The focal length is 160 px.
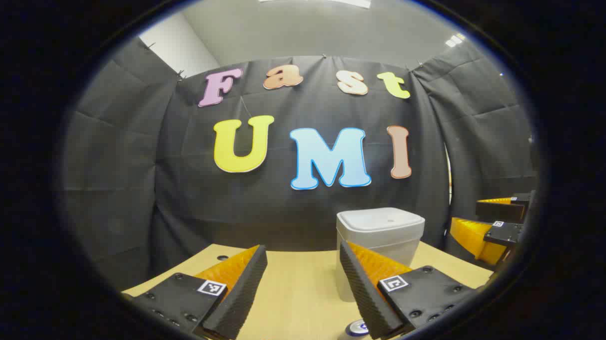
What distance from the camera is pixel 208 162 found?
607 mm

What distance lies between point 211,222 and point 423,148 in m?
1.030

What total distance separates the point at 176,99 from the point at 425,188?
55.50 inches

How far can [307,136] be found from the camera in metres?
0.575

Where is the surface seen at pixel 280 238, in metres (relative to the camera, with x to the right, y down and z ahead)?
(-0.089, 0.302, 0.568)

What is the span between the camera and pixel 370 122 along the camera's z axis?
608 mm

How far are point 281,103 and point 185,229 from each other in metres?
0.808

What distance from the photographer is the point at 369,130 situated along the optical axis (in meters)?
0.603

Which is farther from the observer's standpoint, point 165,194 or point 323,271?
point 165,194

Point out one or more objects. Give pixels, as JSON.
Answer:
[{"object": "light wooden tabletop", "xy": [300, 300]}, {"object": "flat lid", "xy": [381, 220]}, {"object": "garbage bin", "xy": [379, 240]}, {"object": "pop can", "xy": [355, 329]}]

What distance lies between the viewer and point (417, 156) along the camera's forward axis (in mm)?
596

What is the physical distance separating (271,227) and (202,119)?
64.7 centimetres

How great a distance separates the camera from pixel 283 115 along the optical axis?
2.025ft

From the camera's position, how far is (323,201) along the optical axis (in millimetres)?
581

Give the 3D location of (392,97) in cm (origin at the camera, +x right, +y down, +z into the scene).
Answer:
(45.0, -41.9, 63.5)

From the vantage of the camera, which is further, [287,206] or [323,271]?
[287,206]

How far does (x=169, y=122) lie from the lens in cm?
60.8
